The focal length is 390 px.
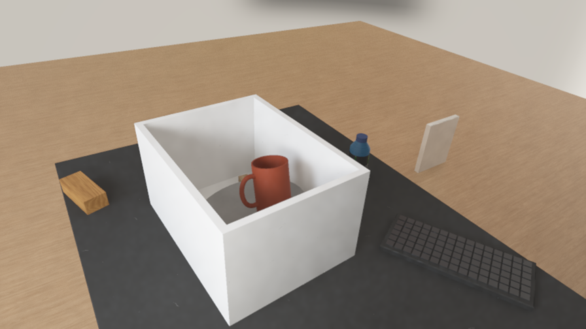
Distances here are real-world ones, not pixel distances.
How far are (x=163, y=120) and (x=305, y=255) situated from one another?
42.2 centimetres

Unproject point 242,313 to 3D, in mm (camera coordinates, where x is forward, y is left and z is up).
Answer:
(687, 88, -264)

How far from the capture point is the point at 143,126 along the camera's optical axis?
813mm

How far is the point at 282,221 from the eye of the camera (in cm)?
62.9

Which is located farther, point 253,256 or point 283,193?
point 283,193

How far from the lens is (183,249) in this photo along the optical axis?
80.0 cm

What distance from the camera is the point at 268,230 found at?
2.027 feet

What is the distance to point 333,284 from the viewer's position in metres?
0.765

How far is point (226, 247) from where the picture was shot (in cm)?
57.7

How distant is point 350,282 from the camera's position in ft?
2.533

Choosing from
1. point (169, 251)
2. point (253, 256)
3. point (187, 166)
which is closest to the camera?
point (253, 256)

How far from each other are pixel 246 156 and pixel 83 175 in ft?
1.326

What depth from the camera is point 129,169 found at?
1060 millimetres

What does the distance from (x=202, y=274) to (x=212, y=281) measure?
0.051 metres

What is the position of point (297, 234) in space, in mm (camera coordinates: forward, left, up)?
(671, -8, -121)

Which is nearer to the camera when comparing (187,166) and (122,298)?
(122,298)

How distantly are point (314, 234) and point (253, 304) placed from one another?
164 millimetres

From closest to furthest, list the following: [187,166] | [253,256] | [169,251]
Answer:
[253,256] < [169,251] < [187,166]

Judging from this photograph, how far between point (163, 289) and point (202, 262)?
107 millimetres

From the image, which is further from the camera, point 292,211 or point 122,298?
point 122,298

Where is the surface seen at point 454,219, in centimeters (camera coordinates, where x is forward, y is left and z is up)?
(94.6, -39.2, -13.3)

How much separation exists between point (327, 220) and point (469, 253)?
1.134 ft

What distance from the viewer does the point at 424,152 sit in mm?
2699
